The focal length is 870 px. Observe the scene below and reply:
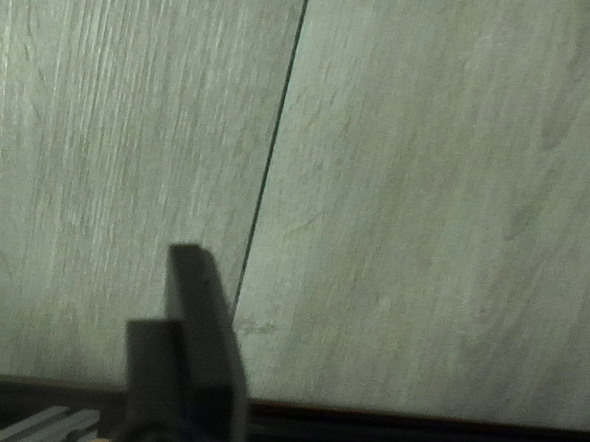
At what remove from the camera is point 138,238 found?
0.455 m

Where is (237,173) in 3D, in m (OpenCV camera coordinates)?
(-0.030, -0.024, 0.452)

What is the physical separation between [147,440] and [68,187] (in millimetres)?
345

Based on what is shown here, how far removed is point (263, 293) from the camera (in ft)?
1.591

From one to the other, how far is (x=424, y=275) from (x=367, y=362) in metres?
0.061

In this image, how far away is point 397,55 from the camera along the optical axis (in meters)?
0.446

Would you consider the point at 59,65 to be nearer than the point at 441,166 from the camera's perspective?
Yes

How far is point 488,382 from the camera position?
0.541 meters

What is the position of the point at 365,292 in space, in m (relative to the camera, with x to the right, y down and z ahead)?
(0.037, 0.039, 0.498)

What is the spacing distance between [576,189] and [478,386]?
126 mm

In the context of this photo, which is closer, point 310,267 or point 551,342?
point 310,267

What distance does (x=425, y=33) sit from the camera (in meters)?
0.444

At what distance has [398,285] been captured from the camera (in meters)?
0.501

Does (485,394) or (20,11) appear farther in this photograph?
(485,394)

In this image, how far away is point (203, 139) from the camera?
441 mm

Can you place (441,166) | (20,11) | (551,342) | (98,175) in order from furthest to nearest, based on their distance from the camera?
1. (551,342)
2. (441,166)
3. (98,175)
4. (20,11)

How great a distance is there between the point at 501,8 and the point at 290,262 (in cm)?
15.9

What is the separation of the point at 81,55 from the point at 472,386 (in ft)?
0.978

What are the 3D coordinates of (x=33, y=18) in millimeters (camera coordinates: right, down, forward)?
(-120, -95, 397)

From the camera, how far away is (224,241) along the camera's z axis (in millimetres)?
466

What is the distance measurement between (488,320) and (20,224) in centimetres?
26.6

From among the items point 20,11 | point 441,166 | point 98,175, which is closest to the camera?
point 20,11

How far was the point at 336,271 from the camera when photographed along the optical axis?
0.489 meters
